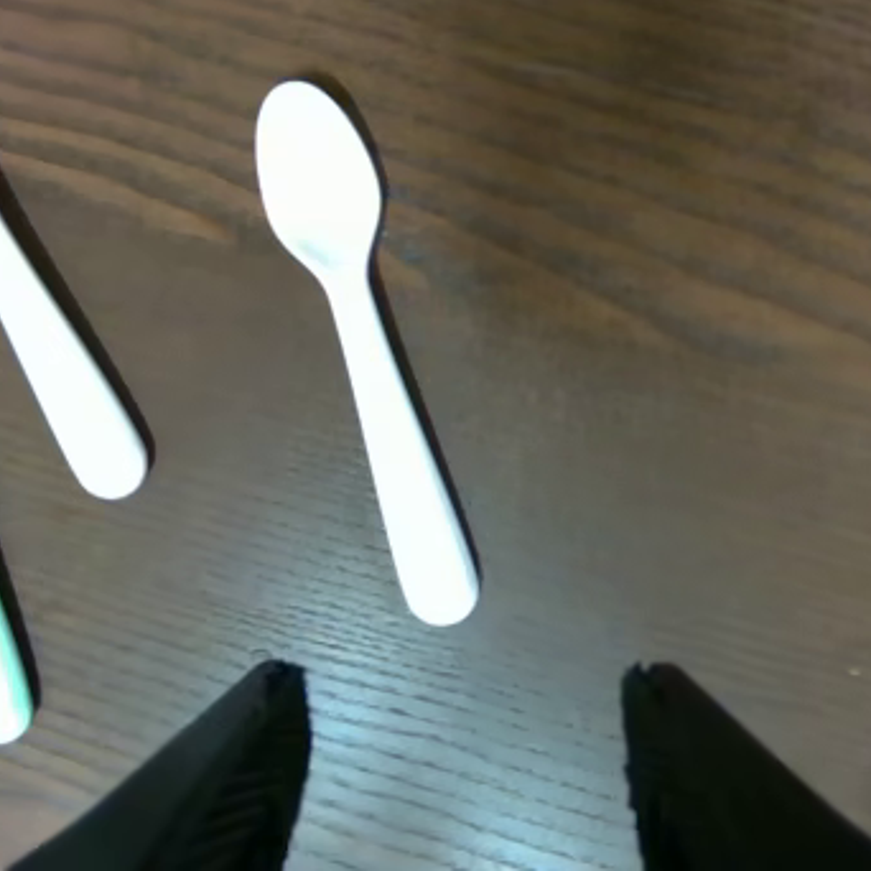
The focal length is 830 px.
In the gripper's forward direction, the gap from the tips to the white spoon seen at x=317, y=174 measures 7 inches.
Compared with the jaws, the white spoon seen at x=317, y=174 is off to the left.
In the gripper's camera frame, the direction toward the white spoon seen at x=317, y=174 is up.
